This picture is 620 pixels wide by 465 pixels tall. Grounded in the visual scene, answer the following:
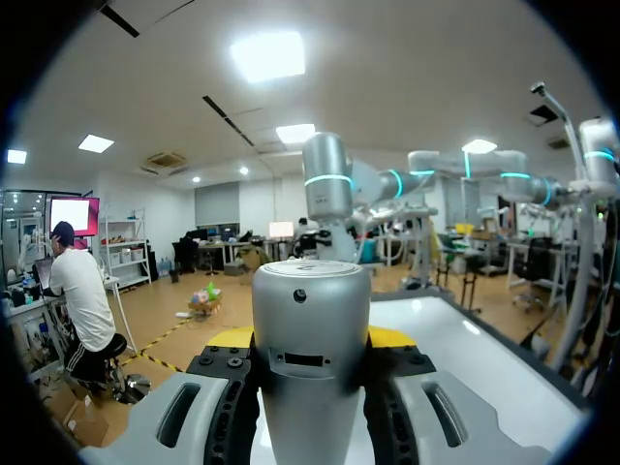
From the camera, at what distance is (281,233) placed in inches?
195.72

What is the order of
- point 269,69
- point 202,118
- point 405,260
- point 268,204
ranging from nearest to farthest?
1. point 269,69
2. point 202,118
3. point 405,260
4. point 268,204

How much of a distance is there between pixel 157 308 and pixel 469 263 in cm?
535.9

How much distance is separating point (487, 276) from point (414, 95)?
138.14 inches

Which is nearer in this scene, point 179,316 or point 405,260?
point 179,316

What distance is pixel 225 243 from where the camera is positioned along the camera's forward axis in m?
4.792

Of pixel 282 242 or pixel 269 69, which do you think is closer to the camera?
pixel 269 69

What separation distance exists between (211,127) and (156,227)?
318.8 cm

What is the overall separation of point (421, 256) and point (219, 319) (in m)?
2.546

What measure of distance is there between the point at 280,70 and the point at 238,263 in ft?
12.881

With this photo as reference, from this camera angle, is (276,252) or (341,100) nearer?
(341,100)

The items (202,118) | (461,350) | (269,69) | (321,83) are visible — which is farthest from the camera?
(202,118)

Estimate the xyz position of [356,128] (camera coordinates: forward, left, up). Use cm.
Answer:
(294.0, -66.5, 181.2)

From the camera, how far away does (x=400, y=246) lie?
4.715 m

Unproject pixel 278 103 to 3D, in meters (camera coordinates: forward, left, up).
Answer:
(2.132, 0.457, 1.714)

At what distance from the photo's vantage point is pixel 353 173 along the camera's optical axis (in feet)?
1.511

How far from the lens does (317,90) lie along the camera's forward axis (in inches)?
75.59

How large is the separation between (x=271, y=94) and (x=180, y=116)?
4.112 ft

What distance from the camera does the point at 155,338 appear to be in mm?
1511

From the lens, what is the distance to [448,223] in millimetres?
4053

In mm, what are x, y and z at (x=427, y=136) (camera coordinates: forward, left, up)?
(2923, -2008, 1853)

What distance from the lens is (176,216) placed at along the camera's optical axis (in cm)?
471.0

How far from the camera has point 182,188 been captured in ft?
15.979
